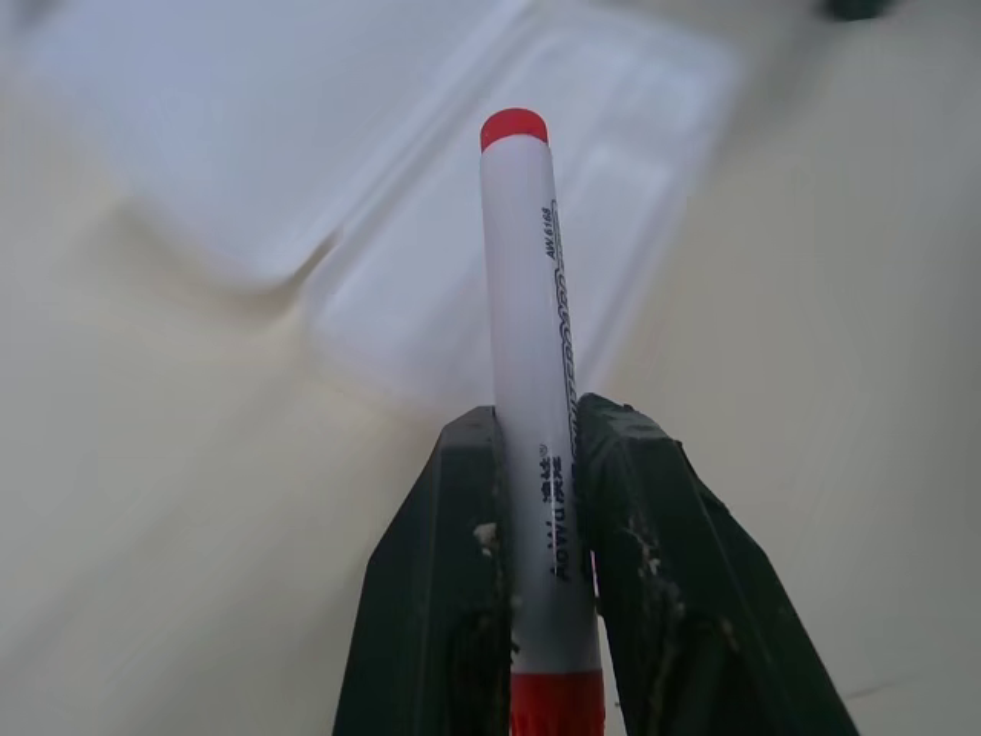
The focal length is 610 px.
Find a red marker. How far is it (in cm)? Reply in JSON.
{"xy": [529, 354], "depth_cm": 9.6}
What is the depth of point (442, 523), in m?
0.07
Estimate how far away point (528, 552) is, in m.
0.08
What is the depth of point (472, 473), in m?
0.07
